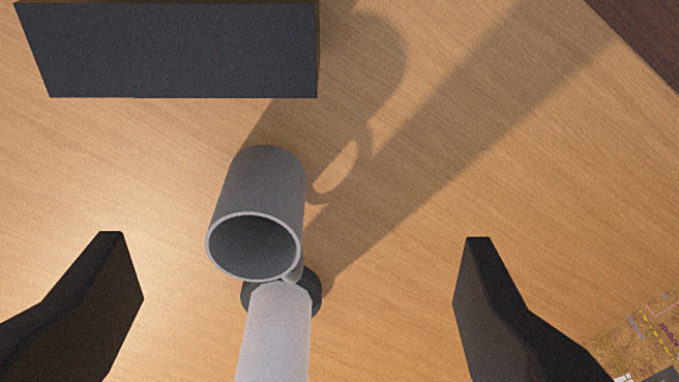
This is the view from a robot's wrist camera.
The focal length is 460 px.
(1) How much left-right adjustment before the fingers are lined up with the block? A rough figure will do.
Solution: left: 9 centimetres
(2) Suppose you drive the end effector forward by 10 centimetres. Would you still come up short of the mug?
Solution: yes
(3) Camera view: the mug left or right of the gripper?
Solution: left
(4) Find the depth of the block. A rough figure will do.
Solution: about 28 centimetres
(5) Am I to the right of point (470, 93), meaning I should slide left?
Solution: no
